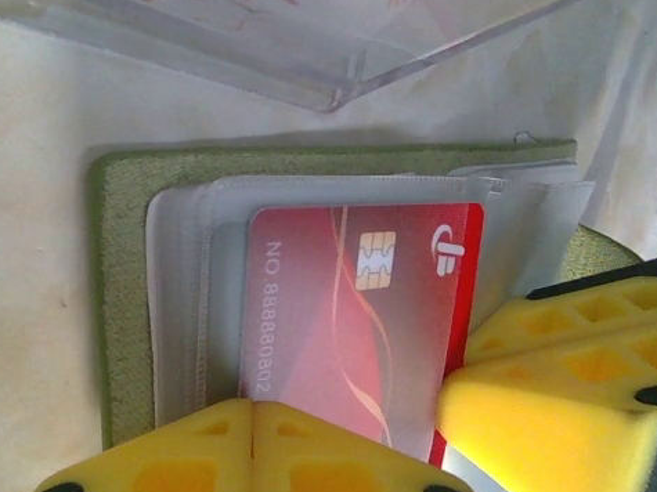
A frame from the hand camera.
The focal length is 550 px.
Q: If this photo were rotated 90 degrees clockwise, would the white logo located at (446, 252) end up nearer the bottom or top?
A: Bottom
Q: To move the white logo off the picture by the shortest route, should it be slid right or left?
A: Right
